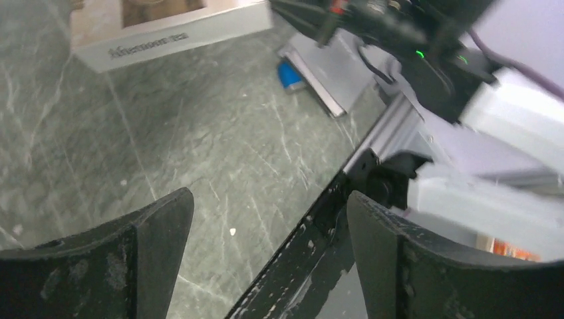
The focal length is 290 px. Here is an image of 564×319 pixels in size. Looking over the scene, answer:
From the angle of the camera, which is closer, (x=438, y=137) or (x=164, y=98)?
(x=164, y=98)

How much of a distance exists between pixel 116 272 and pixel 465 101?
1.082 ft

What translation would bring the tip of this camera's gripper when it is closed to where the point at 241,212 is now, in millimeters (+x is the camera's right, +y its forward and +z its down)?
(-54, 281, 59)

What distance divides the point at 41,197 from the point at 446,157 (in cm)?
76.8

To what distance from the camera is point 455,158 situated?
0.689 m

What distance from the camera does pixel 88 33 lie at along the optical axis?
0.280 metres

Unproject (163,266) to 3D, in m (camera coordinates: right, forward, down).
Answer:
(-0.047, 0.112, 0.041)

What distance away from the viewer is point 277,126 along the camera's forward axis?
1.605 feet

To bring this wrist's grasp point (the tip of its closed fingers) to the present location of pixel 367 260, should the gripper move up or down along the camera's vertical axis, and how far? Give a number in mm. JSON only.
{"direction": "down", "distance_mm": 22}

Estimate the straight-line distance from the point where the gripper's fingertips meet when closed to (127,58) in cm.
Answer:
25.5

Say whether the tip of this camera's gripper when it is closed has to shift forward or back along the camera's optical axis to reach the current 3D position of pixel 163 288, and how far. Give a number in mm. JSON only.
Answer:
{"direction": "back", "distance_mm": 35}

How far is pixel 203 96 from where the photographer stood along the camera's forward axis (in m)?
0.440

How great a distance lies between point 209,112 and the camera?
0.439 metres

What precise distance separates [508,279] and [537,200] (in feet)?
1.169

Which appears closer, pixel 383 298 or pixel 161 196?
pixel 383 298

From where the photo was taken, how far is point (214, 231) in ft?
1.336

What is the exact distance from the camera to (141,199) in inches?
14.67

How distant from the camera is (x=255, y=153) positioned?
0.461 metres

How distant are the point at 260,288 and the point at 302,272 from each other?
73 mm

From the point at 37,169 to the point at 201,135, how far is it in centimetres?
19.6

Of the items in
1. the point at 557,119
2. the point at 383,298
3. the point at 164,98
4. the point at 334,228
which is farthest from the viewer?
the point at 334,228

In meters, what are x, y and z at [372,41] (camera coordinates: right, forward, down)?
(0.106, 0.332, -0.139)

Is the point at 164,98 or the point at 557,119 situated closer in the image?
the point at 557,119

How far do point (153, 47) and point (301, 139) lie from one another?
280 millimetres

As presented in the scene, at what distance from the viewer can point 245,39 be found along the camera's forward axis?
494mm

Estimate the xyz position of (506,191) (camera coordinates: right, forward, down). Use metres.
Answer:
(0.260, 0.327, 0.034)

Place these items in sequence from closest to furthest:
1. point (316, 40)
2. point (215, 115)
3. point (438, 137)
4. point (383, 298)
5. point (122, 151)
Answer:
point (383, 298)
point (316, 40)
point (122, 151)
point (215, 115)
point (438, 137)
